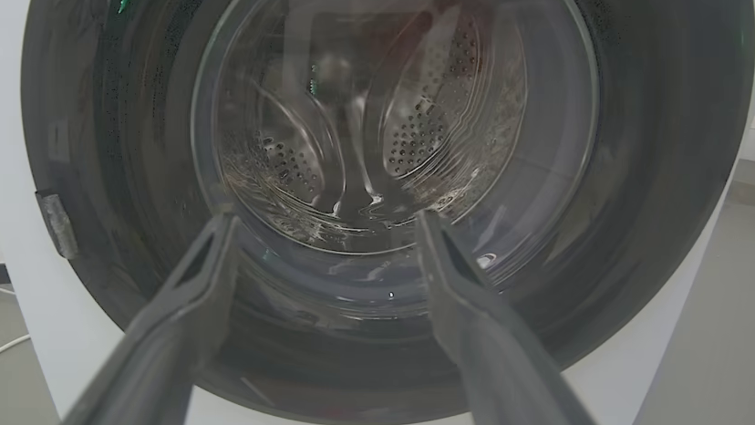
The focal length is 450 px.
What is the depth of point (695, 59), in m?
0.304
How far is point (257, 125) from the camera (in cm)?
36.4
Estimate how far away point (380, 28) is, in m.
0.344
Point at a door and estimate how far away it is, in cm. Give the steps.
Position in the image: (668, 157)
Edges: (27, 154), (736, 154)
Size in pixels = 736 - 27 = 709 px
Actual size: about 49.8 cm
Distance from the camera = focal length * actual size / size in pixels = 450 * 49.8 / 709 = 31.6 cm
